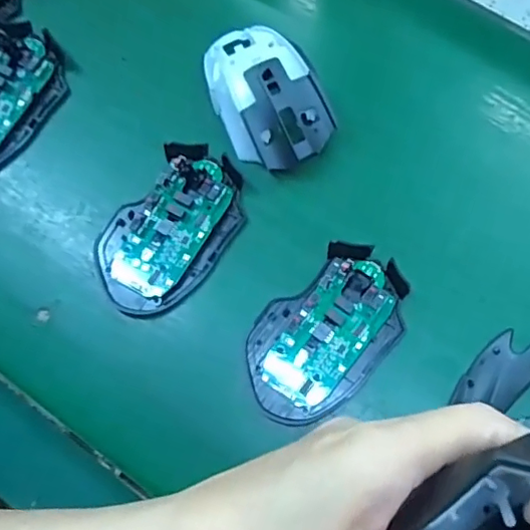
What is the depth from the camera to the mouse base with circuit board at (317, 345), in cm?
34.2
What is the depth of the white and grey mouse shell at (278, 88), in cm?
37.4
